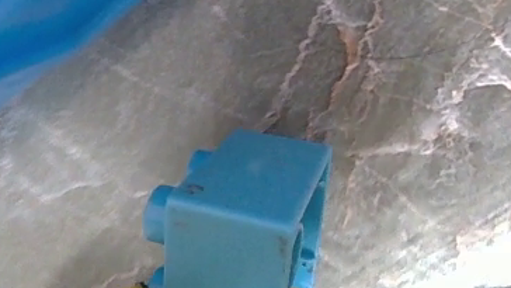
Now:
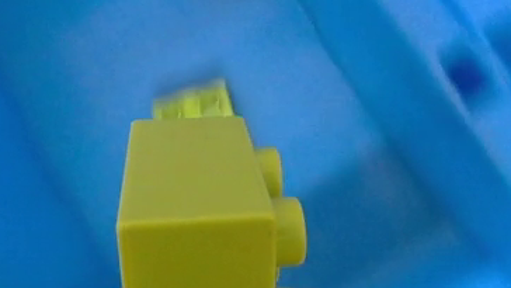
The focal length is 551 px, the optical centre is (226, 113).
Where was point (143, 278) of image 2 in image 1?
moved
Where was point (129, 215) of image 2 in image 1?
moved
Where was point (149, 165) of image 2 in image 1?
moved
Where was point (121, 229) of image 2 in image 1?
moved
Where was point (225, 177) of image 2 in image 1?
moved
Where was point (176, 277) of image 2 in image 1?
moved
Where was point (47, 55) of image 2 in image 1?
out of view
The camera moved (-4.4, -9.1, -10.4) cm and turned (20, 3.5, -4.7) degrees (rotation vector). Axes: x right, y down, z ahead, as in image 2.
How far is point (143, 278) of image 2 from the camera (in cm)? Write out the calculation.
Same point in image 1: it moved, so can't triangulate
Estimated depth ≈ 6.5 cm
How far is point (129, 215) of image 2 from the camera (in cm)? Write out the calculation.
Same point in image 1: it moved, so can't triangulate
Estimated depth ≈ 6.4 cm
